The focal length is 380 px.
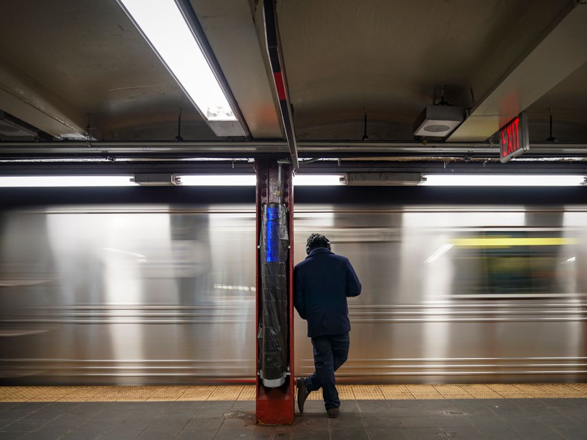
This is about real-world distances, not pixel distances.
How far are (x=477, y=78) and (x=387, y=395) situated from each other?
11.1ft

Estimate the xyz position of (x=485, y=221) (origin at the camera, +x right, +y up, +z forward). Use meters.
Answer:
(2.44, -0.02, 4.94)

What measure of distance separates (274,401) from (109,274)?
2.70m

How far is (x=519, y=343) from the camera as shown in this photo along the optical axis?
483cm

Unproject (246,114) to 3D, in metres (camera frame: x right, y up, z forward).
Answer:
(-0.38, 0.85, 3.11)

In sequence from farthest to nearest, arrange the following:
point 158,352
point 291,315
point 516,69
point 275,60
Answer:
point 158,352
point 291,315
point 516,69
point 275,60

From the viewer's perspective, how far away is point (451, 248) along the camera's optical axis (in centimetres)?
490

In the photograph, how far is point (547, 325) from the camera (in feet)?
15.9

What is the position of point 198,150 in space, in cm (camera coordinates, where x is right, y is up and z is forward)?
(-94, 69, 382)

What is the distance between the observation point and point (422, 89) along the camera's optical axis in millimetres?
3603

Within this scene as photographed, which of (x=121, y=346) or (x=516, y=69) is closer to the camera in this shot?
(x=516, y=69)

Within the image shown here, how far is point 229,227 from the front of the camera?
4.88 m

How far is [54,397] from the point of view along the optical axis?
4357mm

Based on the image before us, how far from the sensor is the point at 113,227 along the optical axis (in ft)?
16.1

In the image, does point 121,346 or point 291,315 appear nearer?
point 291,315

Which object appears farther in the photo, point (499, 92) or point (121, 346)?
point (121, 346)

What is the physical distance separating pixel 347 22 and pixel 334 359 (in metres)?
2.91

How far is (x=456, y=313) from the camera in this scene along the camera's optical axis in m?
4.82

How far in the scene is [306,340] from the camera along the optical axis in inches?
187

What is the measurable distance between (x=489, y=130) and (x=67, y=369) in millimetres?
5483

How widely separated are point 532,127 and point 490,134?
1155 mm

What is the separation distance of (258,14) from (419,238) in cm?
369

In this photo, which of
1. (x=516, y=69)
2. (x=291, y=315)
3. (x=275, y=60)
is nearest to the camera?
(x=275, y=60)
